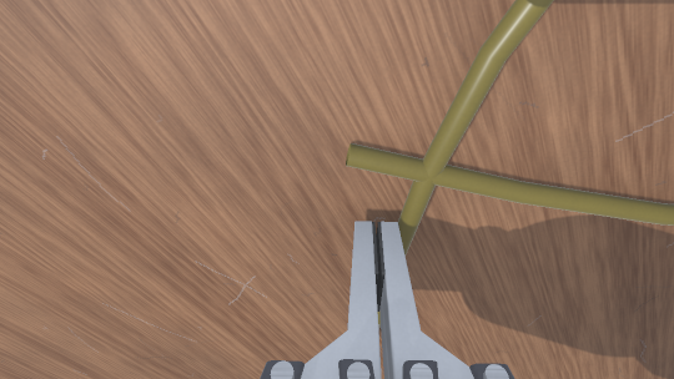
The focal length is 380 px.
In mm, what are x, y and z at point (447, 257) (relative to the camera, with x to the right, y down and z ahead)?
(38, 23, 129)

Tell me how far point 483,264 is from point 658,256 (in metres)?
0.06

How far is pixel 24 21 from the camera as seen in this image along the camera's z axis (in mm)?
86

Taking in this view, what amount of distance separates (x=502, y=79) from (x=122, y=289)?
15.5 centimetres

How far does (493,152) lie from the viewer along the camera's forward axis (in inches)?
3.94

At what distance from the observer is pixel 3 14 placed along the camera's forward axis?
0.09 metres

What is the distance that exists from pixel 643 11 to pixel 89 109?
132 millimetres

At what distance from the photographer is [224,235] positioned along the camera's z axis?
0.13m

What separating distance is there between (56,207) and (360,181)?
99 millimetres

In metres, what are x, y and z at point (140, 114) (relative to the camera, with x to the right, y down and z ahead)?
(-0.051, -0.020, 0.100)

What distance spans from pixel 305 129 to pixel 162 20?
0.132 ft

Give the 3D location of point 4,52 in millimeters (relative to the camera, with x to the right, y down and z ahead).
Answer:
(-79, -33, 91)

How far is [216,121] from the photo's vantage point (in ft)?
0.33

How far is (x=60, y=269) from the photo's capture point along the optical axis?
0.484ft

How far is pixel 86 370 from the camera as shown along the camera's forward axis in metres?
0.21

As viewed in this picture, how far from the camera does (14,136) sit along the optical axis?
107 mm

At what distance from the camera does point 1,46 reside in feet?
0.29
